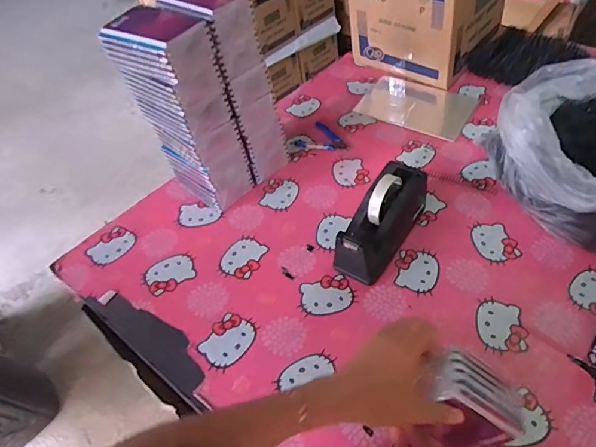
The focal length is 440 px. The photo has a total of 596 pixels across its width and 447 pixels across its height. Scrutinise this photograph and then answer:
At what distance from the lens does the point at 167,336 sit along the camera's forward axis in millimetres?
731

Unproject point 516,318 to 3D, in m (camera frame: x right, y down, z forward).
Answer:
(0.330, 0.145, 0.636)

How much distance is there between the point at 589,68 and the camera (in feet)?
2.499

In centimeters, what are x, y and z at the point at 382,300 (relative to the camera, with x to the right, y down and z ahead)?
(13.6, 12.2, 69.9)

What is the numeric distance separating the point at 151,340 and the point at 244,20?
0.535 meters

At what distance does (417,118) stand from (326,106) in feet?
0.829

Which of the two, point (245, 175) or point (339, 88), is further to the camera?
point (339, 88)

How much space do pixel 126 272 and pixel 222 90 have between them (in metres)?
0.361

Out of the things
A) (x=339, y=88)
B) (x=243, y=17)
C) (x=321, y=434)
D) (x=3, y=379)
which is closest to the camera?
(x=321, y=434)

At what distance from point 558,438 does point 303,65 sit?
2398 millimetres

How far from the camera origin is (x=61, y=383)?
173.0cm

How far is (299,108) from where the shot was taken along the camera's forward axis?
1.073 metres

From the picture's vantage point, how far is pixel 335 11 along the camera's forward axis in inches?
101.09

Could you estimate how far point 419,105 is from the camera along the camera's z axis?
112.0 cm

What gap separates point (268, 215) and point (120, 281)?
27.6cm

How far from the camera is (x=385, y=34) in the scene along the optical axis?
42.50 inches

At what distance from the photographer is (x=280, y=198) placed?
2.925 feet

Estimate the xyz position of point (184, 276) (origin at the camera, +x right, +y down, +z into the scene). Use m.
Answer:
(-0.191, 0.091, 0.809)

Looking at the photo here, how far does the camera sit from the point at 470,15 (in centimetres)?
97.1

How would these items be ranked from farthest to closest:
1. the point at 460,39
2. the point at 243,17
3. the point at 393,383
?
the point at 460,39 → the point at 243,17 → the point at 393,383

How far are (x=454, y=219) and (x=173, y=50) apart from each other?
1.745 feet

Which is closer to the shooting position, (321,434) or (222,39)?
(321,434)

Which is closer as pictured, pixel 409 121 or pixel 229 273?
pixel 229 273
